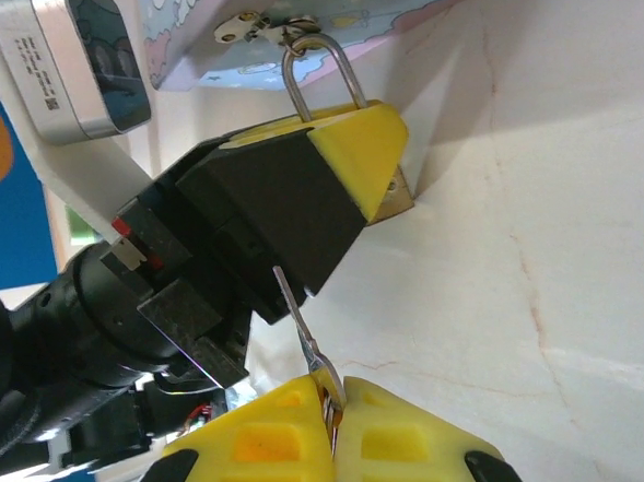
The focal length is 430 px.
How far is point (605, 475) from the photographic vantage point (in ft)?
0.404

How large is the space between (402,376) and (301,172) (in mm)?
113

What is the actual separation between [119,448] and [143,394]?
0.187ft

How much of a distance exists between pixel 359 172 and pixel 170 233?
6.2cm

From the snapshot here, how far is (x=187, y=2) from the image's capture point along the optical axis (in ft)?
0.487

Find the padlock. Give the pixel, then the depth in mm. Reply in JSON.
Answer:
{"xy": [397, 200], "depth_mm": 169}

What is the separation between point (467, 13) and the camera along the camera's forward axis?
14.1 centimetres

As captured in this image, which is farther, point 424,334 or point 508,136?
point 424,334

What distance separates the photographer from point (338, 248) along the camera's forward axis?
0.477 feet

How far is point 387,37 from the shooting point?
0.172 metres

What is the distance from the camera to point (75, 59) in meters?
0.122

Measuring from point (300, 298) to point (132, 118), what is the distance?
8.4 cm

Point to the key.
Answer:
(299, 319)

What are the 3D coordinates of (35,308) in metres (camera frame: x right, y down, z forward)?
(-0.112, 0.026, 0.166)

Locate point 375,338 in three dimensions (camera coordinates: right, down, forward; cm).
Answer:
(2.6, 4.8, 20.9)

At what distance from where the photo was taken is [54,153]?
13.3 cm

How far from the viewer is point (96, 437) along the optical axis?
1.291 feet

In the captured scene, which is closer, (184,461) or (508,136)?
(184,461)

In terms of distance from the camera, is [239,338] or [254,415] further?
[239,338]
